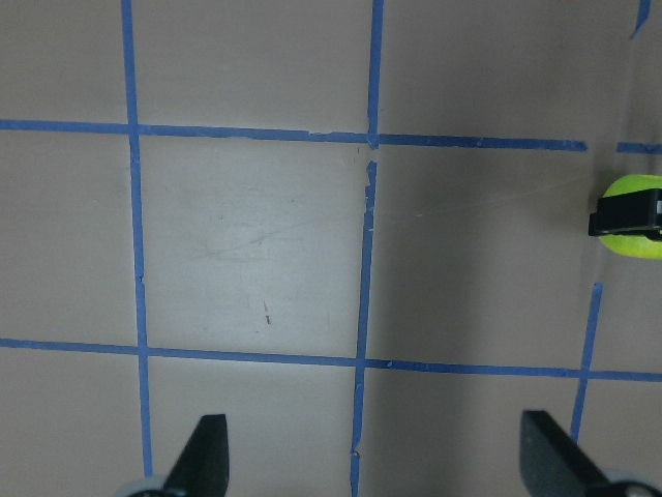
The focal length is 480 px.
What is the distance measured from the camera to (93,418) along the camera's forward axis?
552mm

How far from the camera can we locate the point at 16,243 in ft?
1.673

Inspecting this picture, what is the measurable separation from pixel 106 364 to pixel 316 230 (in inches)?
11.11

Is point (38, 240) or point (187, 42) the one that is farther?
point (38, 240)

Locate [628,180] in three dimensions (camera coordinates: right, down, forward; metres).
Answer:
(0.270, -0.064, 0.439)

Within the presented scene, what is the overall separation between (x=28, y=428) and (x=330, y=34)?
552mm

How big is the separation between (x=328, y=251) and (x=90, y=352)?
29.0 cm

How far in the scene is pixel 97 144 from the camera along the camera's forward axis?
484mm

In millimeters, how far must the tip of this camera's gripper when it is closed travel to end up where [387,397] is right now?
388

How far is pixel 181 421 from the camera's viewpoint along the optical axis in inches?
21.57

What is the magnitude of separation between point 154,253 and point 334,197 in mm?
199

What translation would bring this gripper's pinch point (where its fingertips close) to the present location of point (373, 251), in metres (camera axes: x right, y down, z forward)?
(0.029, -0.057, 0.336)

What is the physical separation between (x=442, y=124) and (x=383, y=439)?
1.141 ft

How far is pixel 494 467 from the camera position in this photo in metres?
0.544

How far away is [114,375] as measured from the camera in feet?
1.767

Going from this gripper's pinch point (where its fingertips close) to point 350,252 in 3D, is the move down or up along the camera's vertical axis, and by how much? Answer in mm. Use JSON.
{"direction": "up", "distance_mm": 56}

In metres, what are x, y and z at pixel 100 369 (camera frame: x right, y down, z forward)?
(-0.261, 0.133, 0.538)

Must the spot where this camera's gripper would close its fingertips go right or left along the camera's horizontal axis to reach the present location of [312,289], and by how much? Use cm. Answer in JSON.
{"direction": "left", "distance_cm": 3.5}

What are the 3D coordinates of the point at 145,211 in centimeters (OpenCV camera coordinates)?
(-19.5, -4.0, 49.7)

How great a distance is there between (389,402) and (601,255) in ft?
0.887

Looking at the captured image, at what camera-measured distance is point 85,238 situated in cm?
50.6

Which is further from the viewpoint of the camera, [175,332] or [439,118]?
[175,332]

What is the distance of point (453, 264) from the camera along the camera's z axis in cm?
49.6

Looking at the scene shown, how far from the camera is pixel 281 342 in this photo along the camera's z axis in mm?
522

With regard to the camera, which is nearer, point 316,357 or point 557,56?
point 557,56
